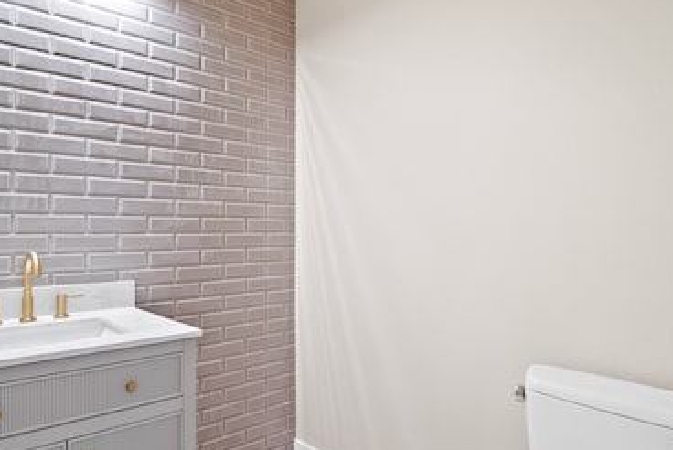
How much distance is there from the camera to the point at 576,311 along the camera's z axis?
166 centimetres

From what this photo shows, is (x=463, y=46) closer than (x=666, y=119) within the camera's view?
No

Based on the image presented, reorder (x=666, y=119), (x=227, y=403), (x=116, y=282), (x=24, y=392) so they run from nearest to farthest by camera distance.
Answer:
(x=24, y=392) → (x=666, y=119) → (x=116, y=282) → (x=227, y=403)

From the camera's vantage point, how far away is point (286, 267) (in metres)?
2.53

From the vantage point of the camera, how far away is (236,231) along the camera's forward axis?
2290mm

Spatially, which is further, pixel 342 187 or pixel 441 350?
pixel 342 187

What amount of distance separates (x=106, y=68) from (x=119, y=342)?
1.11m

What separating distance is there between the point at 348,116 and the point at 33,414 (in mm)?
1729

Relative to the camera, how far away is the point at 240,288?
231 cm

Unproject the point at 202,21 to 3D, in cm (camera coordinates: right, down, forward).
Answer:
(-61, -91, 214)

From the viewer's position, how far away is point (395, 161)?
6.96ft

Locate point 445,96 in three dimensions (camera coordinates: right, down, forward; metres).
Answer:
(0.39, -0.49, 1.96)

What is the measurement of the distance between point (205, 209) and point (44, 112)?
773 mm

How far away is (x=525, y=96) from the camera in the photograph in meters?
1.76

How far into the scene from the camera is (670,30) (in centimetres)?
150

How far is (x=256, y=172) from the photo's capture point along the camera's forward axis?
238 cm

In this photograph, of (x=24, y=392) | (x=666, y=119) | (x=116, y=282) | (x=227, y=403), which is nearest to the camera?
(x=24, y=392)

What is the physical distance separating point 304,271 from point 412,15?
1.26 metres

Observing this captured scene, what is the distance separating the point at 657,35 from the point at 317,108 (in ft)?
4.40

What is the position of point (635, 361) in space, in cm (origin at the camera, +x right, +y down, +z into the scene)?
(82, 39, 154)

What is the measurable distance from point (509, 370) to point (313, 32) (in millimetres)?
1756

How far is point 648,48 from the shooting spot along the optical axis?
1536 mm
